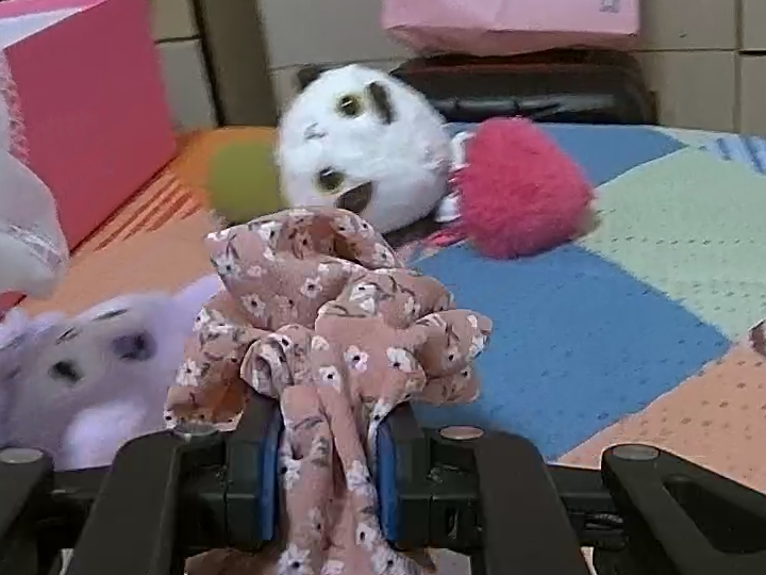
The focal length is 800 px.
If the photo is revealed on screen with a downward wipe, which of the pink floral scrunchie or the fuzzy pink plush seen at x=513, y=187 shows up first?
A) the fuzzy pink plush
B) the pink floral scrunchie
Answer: A) the fuzzy pink plush
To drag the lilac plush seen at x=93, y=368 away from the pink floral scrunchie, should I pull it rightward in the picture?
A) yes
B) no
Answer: B) no
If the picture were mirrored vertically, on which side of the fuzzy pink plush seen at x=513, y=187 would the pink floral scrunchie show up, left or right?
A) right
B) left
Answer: B) left
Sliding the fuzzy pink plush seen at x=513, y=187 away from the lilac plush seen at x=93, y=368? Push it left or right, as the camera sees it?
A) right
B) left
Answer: A) right
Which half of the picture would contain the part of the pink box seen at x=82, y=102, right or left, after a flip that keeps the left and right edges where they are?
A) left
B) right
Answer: A) left
